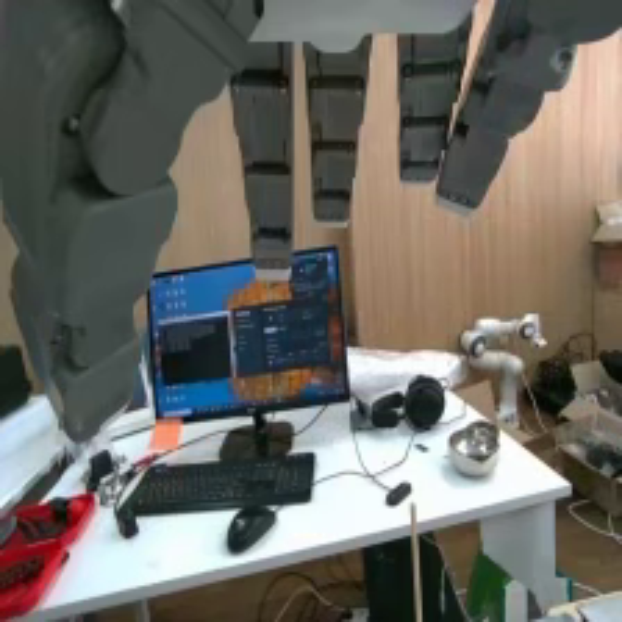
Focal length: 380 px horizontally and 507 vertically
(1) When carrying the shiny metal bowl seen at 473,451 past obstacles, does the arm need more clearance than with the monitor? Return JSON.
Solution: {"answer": "no"}
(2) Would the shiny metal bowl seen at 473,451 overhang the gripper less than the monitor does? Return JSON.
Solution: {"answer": "yes"}
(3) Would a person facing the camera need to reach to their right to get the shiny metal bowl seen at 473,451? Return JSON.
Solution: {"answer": "no"}
